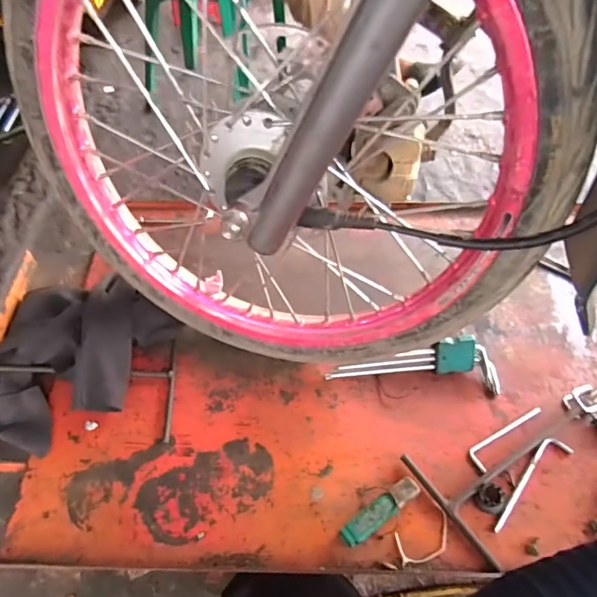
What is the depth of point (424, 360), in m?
0.575
